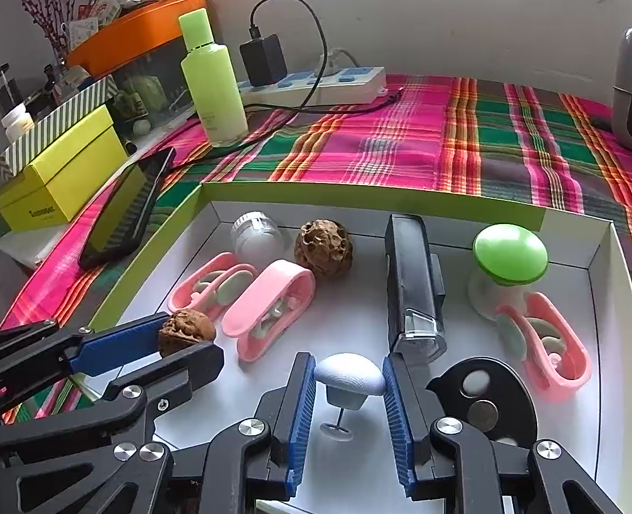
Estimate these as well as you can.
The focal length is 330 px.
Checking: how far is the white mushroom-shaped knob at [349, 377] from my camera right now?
roughly 10.6 centimeters
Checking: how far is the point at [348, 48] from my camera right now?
roughly 47.4 centimeters
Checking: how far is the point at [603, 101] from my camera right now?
roughly 33.0 centimeters
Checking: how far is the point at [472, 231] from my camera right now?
roughly 15.4 centimeters
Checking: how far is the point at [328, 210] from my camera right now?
roughly 18.4 centimeters
